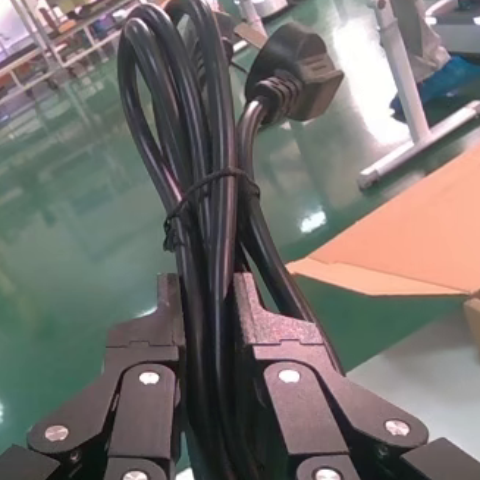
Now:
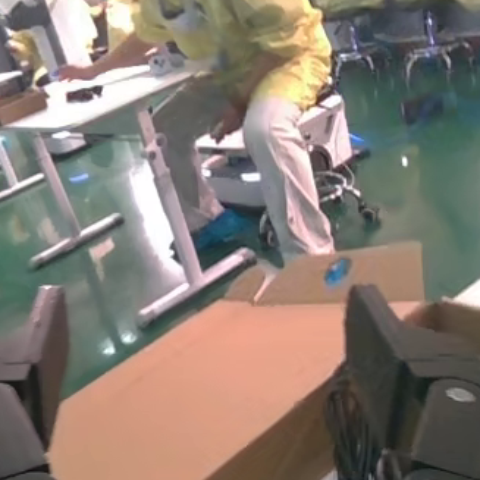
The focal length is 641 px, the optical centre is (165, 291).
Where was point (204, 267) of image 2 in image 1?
[431, 123]
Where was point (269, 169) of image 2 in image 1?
out of view
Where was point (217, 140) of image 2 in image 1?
out of view
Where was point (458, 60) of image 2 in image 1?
out of view
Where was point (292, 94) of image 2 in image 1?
out of view
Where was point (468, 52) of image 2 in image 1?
out of view
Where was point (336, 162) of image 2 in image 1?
out of view
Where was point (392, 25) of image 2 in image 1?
out of view
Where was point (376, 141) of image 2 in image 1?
out of view
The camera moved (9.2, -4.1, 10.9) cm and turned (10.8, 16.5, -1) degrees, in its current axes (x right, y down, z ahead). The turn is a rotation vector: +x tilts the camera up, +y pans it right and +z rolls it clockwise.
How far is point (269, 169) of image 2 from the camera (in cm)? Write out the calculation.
In image 1: out of view, so can't triangulate
Depth ≈ 178.6 cm
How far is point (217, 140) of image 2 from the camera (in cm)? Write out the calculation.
In image 1: out of view, so can't triangulate
Depth ≈ 228.9 cm
